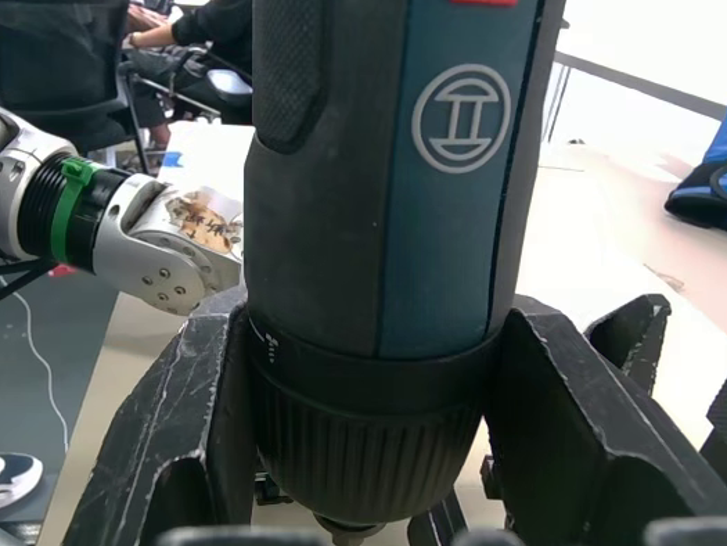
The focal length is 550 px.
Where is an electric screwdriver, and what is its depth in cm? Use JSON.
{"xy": [405, 25], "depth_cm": 5.6}
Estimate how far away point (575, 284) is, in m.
0.398
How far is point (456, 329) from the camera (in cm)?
6.8
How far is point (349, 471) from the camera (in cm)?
7.7
